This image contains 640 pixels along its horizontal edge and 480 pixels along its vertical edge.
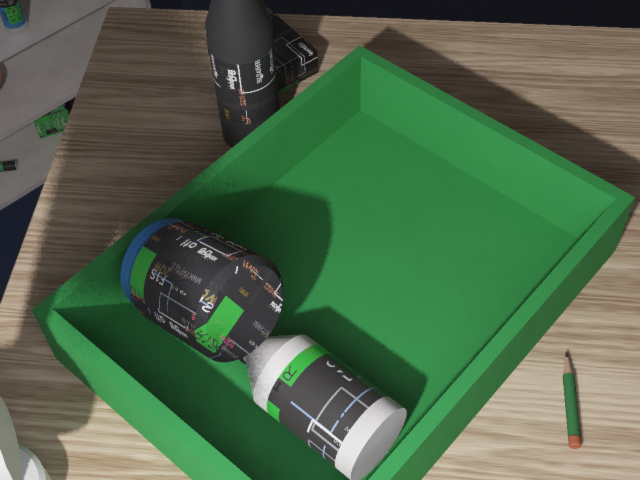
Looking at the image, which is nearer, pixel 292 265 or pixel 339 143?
pixel 292 265

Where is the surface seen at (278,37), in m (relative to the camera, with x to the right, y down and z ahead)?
(-0.044, -0.213, 0.982)

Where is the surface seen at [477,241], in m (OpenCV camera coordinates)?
(0.143, 0.001, 0.849)

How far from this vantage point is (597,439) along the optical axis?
732 mm

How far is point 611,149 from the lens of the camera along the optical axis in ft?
3.004

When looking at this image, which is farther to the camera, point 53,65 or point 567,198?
point 53,65

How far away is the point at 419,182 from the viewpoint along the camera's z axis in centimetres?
89.3

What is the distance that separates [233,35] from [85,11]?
1080mm

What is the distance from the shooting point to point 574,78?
0.978 metres

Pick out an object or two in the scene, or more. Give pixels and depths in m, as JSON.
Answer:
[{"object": "pen", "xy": [571, 406], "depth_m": 0.739}, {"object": "bottle", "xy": [324, 402], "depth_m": 0.683}]

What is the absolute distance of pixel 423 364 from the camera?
773 millimetres

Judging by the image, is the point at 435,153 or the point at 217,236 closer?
the point at 217,236

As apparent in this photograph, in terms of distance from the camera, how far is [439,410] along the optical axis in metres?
0.668

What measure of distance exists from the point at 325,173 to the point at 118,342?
25.7cm

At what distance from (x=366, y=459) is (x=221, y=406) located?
0.134 meters

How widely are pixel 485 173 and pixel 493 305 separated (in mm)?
140

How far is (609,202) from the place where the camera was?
0.790 meters

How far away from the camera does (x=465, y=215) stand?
86.7 cm
